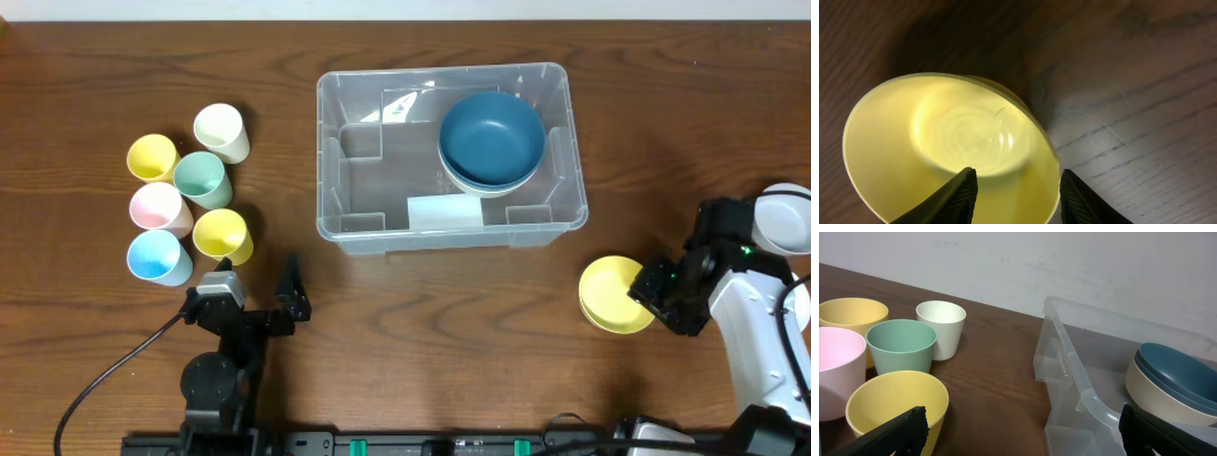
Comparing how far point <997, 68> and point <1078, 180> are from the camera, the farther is point <997, 68>.
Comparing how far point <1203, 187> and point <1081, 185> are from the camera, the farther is point <1203, 187>.
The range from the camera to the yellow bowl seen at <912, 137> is 5.6 inches.
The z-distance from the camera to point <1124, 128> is 5.3 inches.
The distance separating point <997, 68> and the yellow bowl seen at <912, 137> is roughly 3.1 inches.
